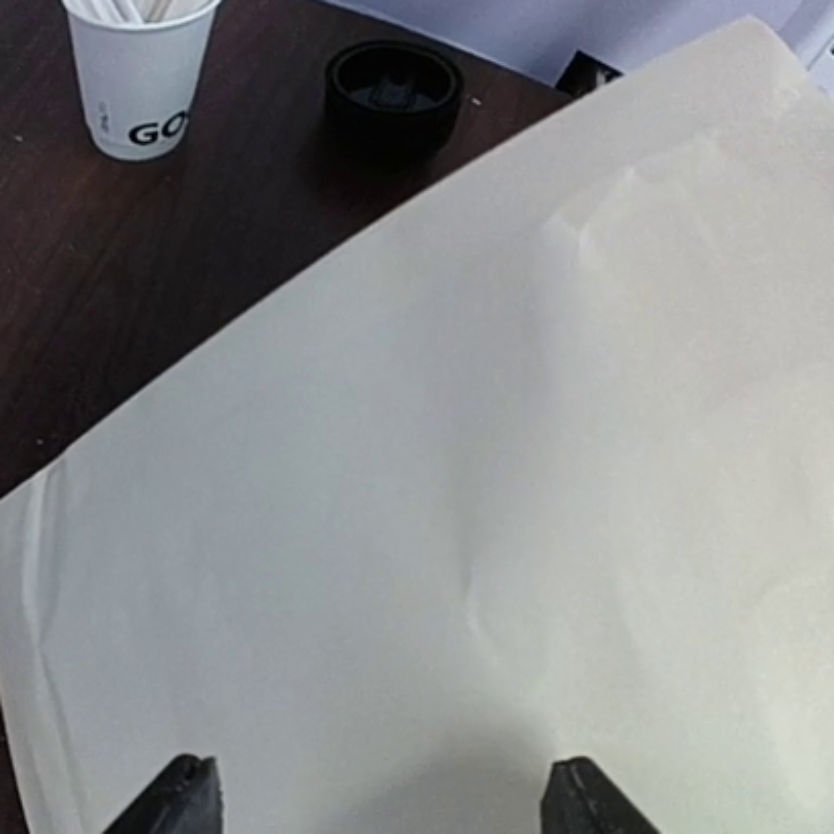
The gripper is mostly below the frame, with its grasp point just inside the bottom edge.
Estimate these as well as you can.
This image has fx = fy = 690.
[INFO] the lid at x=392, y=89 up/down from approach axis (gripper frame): up 12 centimetres
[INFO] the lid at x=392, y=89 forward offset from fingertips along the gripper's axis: 42 centimetres
